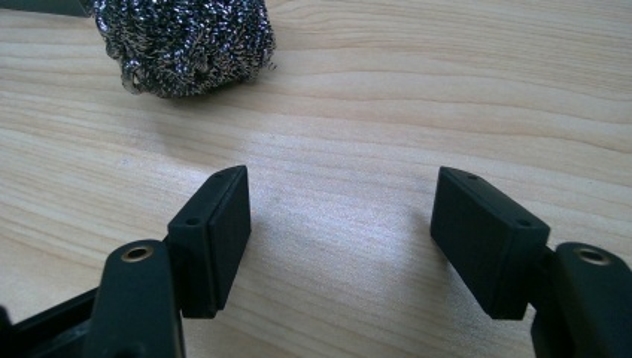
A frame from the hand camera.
Is it the scourer located at (185, 45) or the point at (462, 206) that's closer to the camera? Reply in plain English.
Answer: That would be the point at (462, 206).
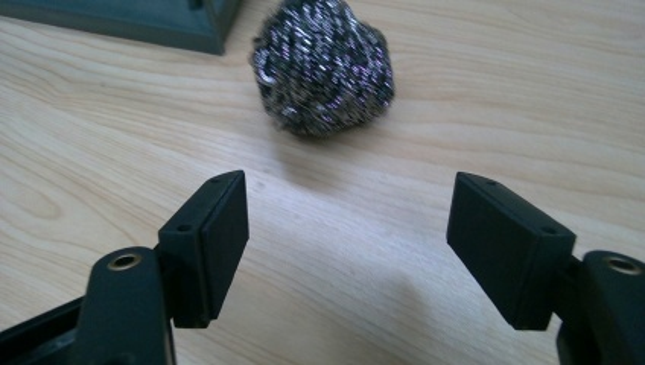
Is it the steel wool scrubber located at (323, 64) or the point at (638, 174) that's closer to the camera? Reply in plain English.
Answer: That would be the steel wool scrubber located at (323, 64).
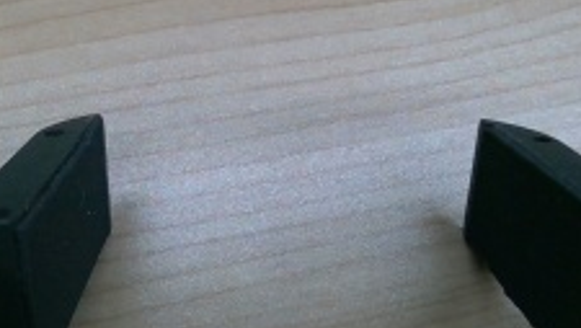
Is it the point at (223, 3) or the point at (194, 306) that's closer to the camera? Reply in plain English.
Answer: That would be the point at (194, 306).
